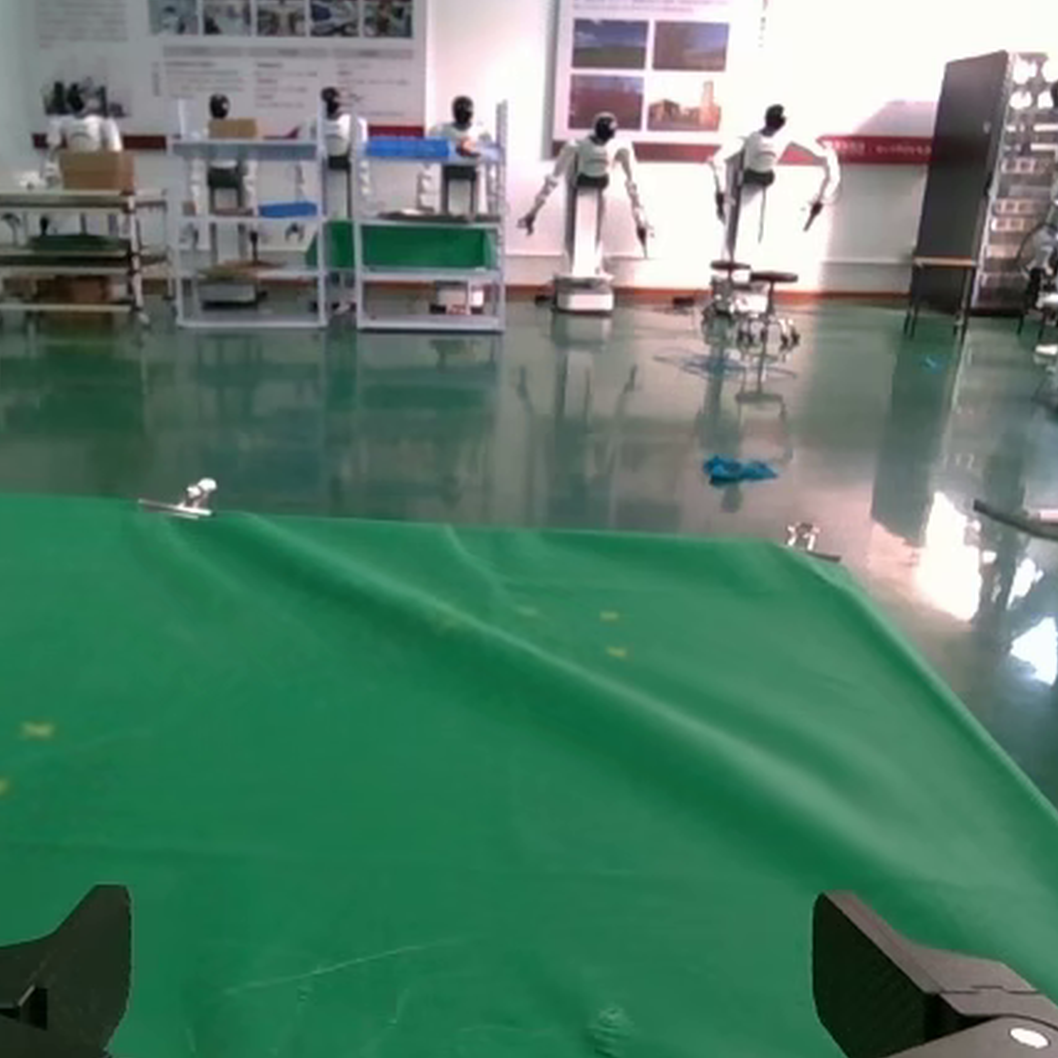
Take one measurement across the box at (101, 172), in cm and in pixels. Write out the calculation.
Real size ≈ 35.0 cm
Endpoints: (60, 172), (132, 172)
Apparent size = 132 - 60 = 72 px
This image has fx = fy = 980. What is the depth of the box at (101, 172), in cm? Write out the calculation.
Depth = focal length · real size / apparent size = 980 · 35.0 / 72 = 476.4 cm
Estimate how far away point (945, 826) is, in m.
0.474
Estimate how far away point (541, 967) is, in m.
0.384
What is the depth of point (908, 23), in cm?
519.6
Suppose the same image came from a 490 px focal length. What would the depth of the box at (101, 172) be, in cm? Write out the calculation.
Depth = focal length · real size / apparent size = 490 · 35.0 / 72 = 238.2 cm
